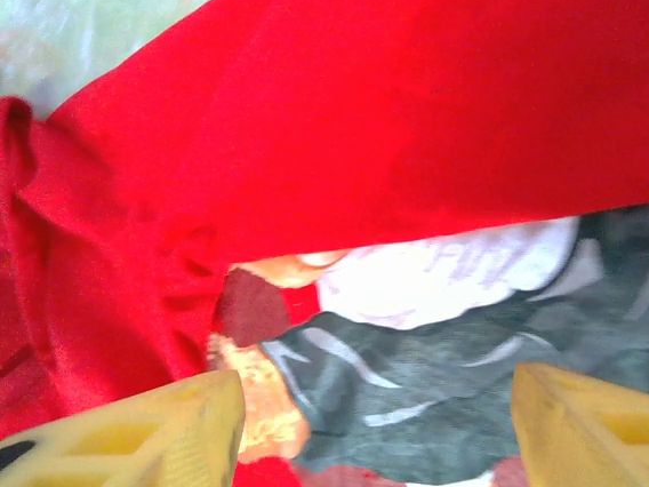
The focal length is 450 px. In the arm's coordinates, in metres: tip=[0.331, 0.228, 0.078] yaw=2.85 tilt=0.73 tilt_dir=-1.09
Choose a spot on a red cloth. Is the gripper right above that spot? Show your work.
Red cloth: at (374, 92)
Where the gripper would land: (477, 334)
Error right in the image ~ -0.033 m
Error up in the image ~ 0.084 m
Image right, in the arm's axes = (cos(yaw), sin(yaw)) = (cos(2.85), sin(2.85)) = (-0.958, 0.287)
Image up, in the arm's axes = (-sin(yaw), cos(yaw)) = (-0.287, -0.958)
Move = error right * image right + error up * image up = -0.033 * (-0.958, 0.287) + 0.084 * (-0.287, -0.958) = (0.008, -0.090) m
Goal = tip + move = (0.331, 0.228) + (0.008, -0.090) = (0.339, 0.138) m
Length of the move = sqrt(0.008**2 + (-0.090)**2) = 0.090 m
Lined up (within 0.02 m)? 0.090 >= 0.02, so no
